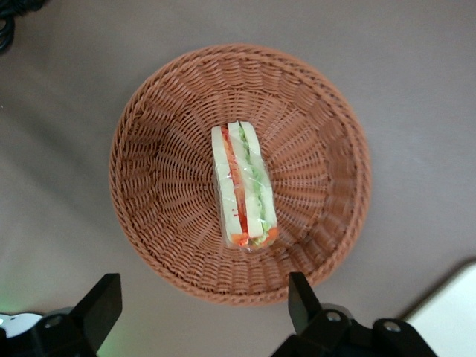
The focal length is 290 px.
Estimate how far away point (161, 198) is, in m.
0.380
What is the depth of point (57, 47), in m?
0.375
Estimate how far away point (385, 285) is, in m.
0.368
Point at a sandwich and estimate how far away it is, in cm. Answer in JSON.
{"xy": [245, 187], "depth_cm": 26.6}
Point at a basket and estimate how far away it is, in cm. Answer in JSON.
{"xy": [149, 187], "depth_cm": 37.3}
